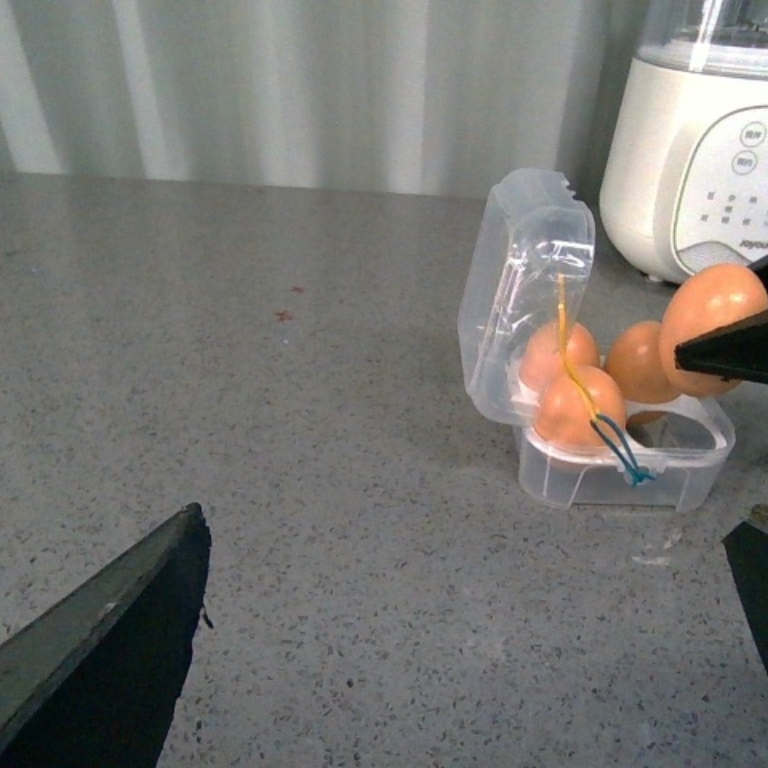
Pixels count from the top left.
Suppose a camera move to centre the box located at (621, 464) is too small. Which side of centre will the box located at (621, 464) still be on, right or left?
right
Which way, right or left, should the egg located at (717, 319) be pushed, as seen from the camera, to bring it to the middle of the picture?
left
